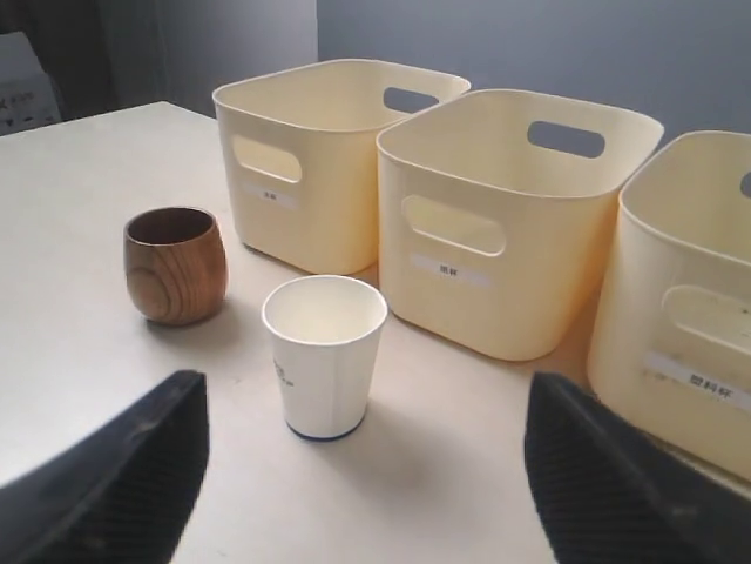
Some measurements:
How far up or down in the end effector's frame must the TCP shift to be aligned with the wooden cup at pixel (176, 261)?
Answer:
Go 3.0 in down.
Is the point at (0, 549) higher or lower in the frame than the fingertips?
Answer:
The point at (0, 549) is lower in the frame.
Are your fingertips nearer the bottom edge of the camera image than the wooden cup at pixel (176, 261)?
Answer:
Yes.
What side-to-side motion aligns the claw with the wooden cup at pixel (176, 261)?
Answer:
My estimate is 5.4 in left.
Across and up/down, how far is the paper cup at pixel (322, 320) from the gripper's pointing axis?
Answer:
Go 1.2 in left and 4.0 in down.
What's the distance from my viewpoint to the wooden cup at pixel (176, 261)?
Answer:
About 16.4 in from the camera.
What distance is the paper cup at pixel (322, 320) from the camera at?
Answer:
About 15.1 in.
